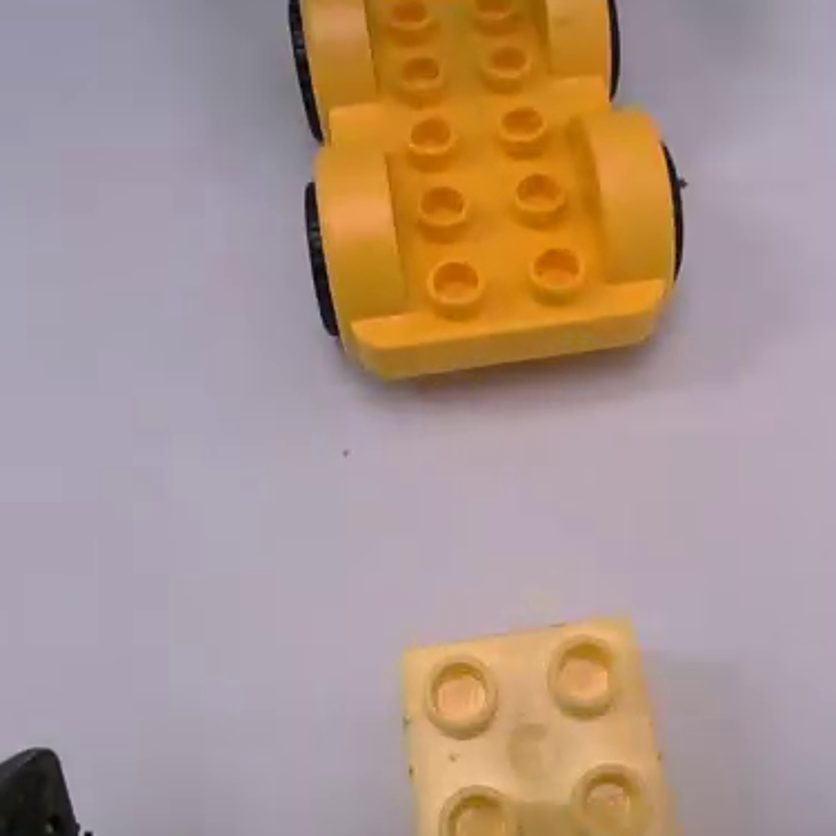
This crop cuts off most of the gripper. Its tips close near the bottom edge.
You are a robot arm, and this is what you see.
gripper-frame in-plane end effector move to the block at <545, 817> (millimeters; use signs: + is right and down) = (+6, +9)
depth reading for the block at <545, 817> (millimeters) = 104
